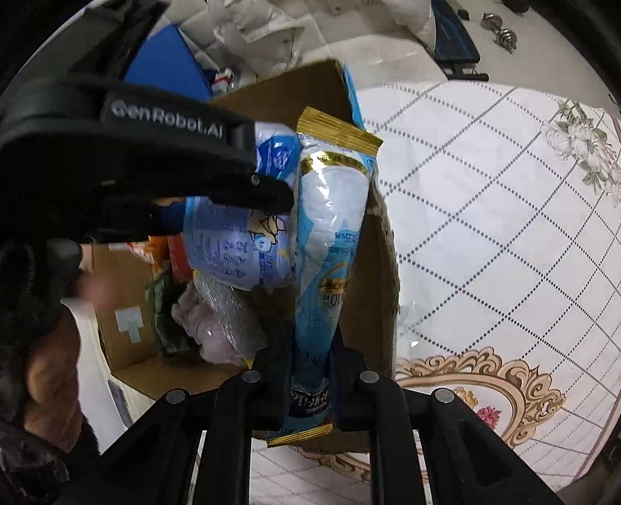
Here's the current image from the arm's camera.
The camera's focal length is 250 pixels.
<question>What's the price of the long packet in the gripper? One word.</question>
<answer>Unknown</answer>
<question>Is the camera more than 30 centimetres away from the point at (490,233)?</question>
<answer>Nope.</answer>
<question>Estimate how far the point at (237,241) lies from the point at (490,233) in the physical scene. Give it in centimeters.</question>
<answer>21 centimetres.</answer>
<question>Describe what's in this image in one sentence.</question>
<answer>A black gripper holds a long blue and white packet with gold ends over an open box of assorted items, on a white surface with a diamond pattern and ornate gold designs.</answer>
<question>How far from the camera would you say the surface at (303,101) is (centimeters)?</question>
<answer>16 centimetres.</answer>
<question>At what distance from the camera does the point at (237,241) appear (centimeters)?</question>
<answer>11 centimetres.</answer>
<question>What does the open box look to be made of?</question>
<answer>Brown cardboard</answer>
